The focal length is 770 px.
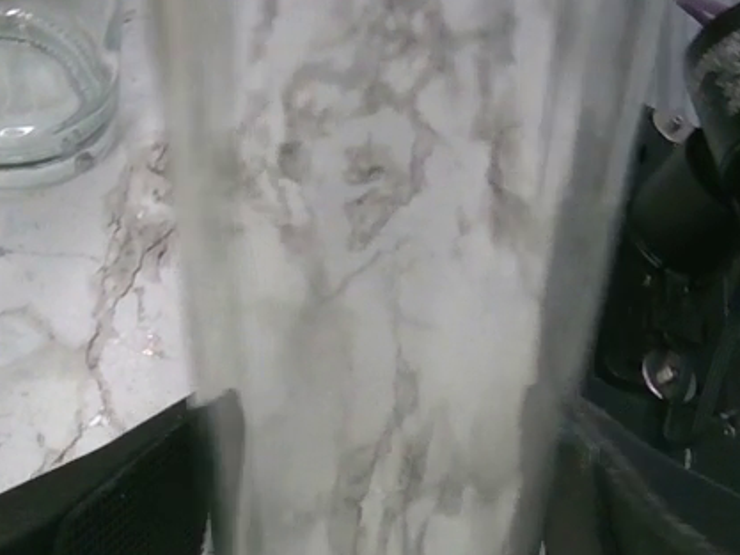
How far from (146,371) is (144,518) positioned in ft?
0.67

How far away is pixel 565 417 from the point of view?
12.7 centimetres

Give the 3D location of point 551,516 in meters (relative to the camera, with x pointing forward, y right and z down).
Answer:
(0.133, 0.032, 0.043)

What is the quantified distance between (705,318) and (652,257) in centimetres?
4.2

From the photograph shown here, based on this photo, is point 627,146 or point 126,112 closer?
point 126,112

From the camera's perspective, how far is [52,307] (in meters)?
0.30

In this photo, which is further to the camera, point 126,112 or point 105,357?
point 126,112

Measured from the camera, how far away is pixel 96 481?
3.82 inches

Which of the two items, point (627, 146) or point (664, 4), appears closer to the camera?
point (627, 146)

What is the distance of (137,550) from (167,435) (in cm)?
1.9

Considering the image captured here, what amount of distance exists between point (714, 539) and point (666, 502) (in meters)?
0.01

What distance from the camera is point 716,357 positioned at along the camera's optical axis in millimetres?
372

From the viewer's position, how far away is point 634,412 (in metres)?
0.35

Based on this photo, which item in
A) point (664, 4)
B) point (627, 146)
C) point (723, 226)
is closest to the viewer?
point (723, 226)

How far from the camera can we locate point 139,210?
1.111 ft

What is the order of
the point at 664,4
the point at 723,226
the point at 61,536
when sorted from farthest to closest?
1. the point at 664,4
2. the point at 723,226
3. the point at 61,536

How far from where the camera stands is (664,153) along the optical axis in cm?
44.7

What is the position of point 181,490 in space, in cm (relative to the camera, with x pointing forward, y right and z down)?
(12.3, -3.0, 3.4)

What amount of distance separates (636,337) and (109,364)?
9.54 inches

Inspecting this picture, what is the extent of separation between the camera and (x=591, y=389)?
0.35m

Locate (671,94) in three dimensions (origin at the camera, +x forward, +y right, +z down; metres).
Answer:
(0.496, 0.198, -0.119)

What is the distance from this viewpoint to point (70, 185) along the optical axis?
0.34 m

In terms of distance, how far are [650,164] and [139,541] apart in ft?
1.32
